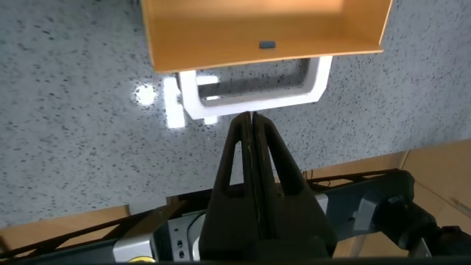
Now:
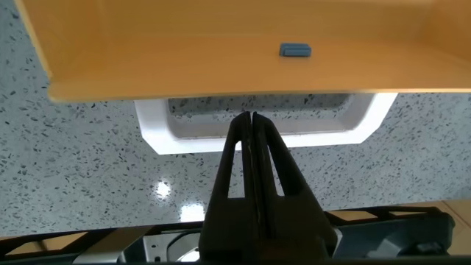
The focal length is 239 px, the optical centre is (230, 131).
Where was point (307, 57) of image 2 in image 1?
[274, 48]
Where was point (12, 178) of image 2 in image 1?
[85, 159]
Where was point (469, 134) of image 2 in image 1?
[393, 96]
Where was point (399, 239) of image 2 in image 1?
[374, 196]
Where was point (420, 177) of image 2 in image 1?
[371, 133]
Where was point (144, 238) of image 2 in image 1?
[169, 221]
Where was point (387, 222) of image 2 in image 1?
[361, 183]
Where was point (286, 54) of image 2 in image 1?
[262, 47]
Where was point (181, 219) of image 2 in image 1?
[202, 186]
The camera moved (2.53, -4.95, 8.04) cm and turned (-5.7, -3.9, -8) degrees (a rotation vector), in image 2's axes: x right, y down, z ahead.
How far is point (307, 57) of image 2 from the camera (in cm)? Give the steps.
Match in image 1: (274, 48)
Lens distortion: small
Without the rotation = (274, 48) rotated by (5.7, 3.9, 8) degrees = (307, 27)
Shift in y = 27 − 57 = -30 px
Pixels from centre = 27 − 131 = -104 px
Depth = (focal length × move down − pixels from centre × move ahead) ÷ shift = (239 × (-4.95) − (-104) × 8.04) ÷ (-30) = (-1183.05 − (-836.16)) ÷ (-30) = -346.89 ÷ (-30) = 11.6 cm
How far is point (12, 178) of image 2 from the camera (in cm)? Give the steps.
Match in image 1: (85, 159)
Lens distortion: small
Without the rotation = (85, 159) rotated by (5.7, 3.9, 8) degrees = (106, 116)
Shift in x = 106 − 12 = 94 px
Pixels from centre = 106 − 230 = -124 px
Depth = (focal length × move right − pixels from centre × move ahead) ÷ shift = (239 × 2.53 − (-124) × 8.04) ÷ 94 = (604.67 − (-996.96)) ÷ 94 = 1601.63 ÷ 94 = 17.0 cm
